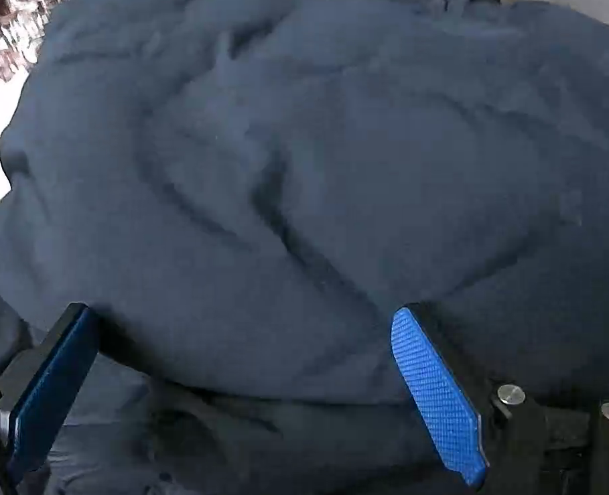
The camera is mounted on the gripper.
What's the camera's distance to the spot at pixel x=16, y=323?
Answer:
Estimated at 130 millimetres.
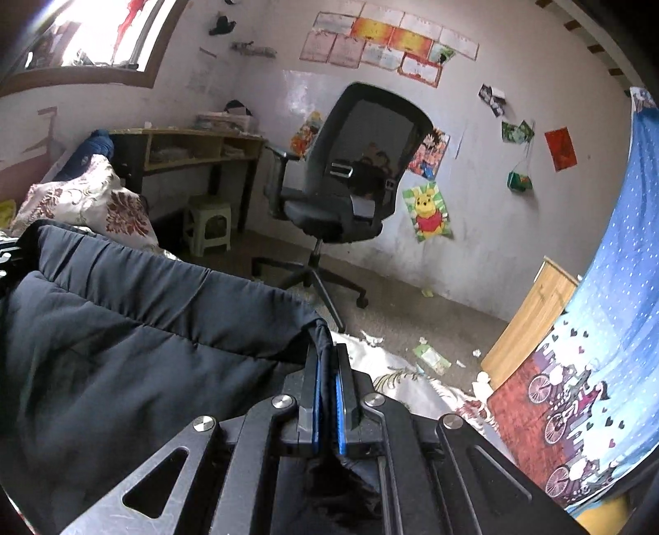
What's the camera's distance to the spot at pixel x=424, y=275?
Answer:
Estimated at 1769 millimetres.
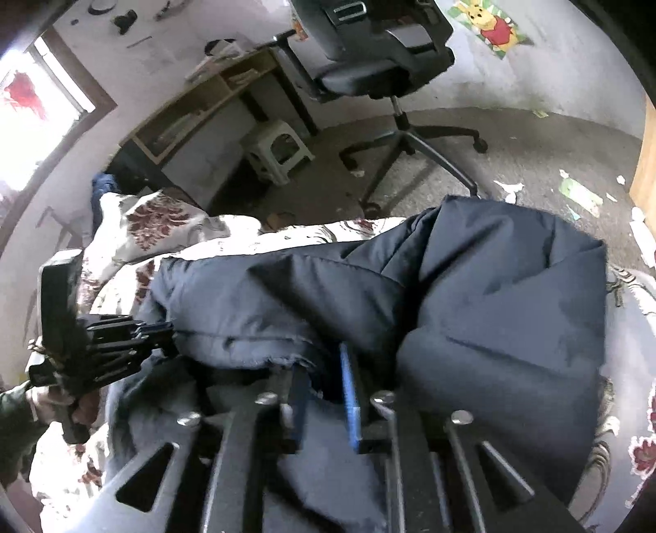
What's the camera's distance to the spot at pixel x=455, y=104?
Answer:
Estimated at 1023 millimetres.
